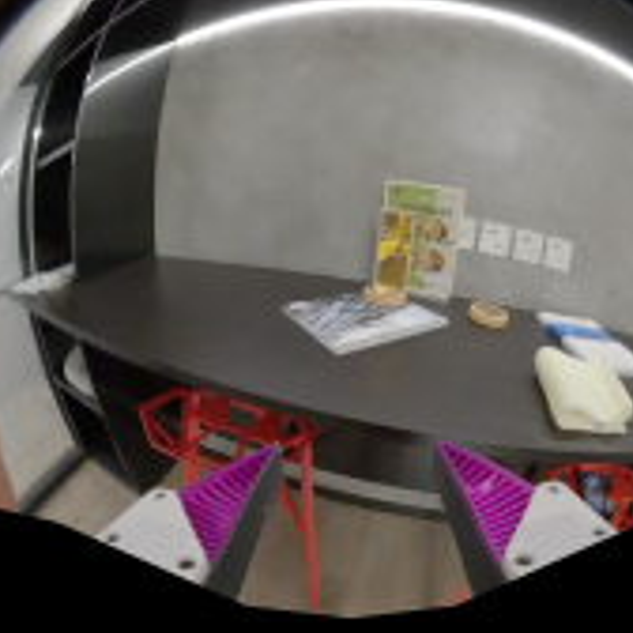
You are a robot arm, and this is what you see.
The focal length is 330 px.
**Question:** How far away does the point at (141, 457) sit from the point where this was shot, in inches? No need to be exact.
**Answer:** 46 in

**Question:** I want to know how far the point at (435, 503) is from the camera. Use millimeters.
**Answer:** 1181 mm

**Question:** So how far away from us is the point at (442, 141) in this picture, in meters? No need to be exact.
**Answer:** 0.76 m

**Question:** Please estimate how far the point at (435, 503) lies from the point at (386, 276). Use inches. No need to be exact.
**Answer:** 41 in

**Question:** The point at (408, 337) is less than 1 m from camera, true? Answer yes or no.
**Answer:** Yes

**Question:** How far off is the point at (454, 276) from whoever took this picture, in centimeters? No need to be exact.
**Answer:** 88 cm

